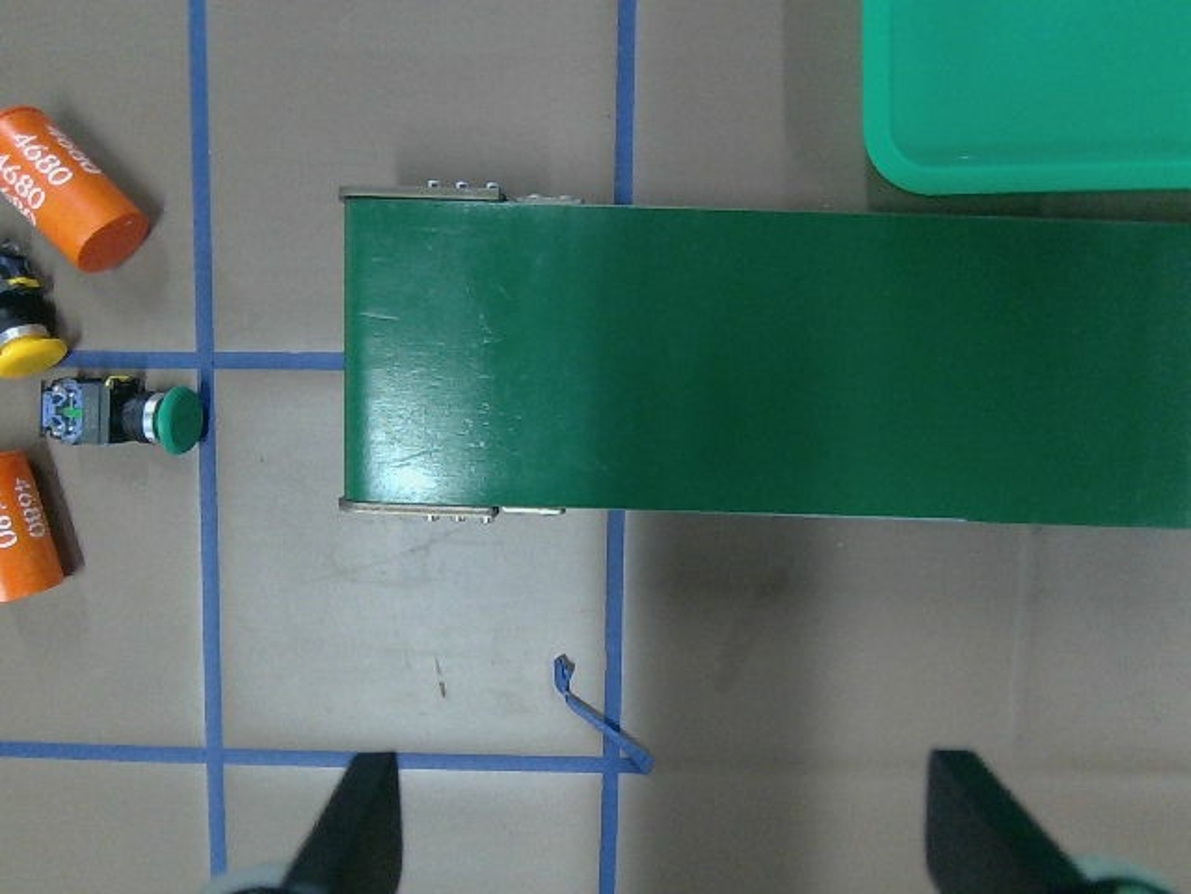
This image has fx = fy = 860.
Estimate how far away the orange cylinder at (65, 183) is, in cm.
44.0
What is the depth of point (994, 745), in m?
0.513
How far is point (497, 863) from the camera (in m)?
0.523
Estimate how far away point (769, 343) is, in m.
0.421
